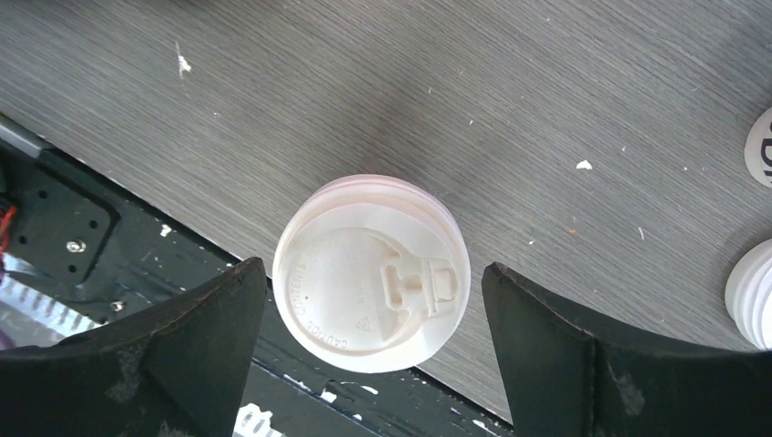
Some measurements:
range to the round white plastic lid near (373, 272): 15.9 cm
width (the round white plastic lid near (373, 272)): 8.3 cm
